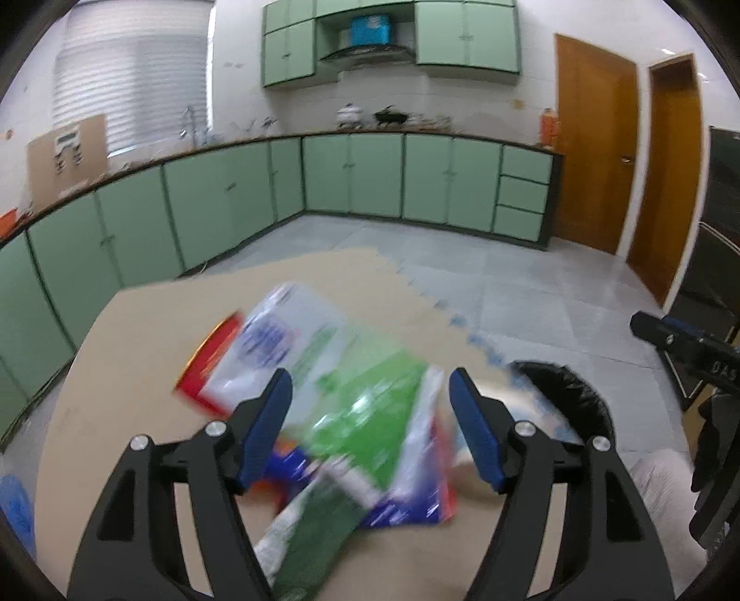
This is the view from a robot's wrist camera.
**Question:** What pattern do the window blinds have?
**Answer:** Horizontal slats

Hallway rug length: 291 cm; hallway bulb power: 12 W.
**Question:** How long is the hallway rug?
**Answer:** The hallway rug is 291 cm long.

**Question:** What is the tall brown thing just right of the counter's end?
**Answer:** A wooden door

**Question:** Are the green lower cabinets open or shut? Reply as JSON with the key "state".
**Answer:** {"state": "shut"}

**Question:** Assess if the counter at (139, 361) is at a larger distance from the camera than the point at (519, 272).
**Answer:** no

